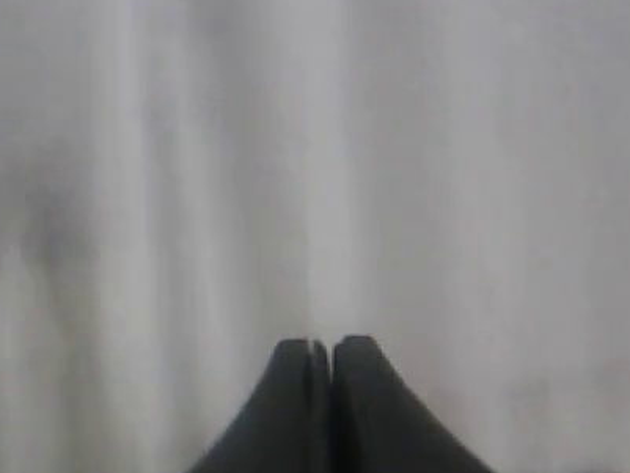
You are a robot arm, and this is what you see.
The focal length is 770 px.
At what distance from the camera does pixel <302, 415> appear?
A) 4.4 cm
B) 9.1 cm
B)
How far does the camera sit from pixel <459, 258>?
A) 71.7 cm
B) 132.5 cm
A)
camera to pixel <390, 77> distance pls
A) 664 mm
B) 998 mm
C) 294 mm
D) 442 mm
A)
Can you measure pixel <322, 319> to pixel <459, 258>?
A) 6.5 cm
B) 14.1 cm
B)
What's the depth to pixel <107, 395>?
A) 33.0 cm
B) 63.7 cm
B)
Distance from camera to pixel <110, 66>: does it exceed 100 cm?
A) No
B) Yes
A)
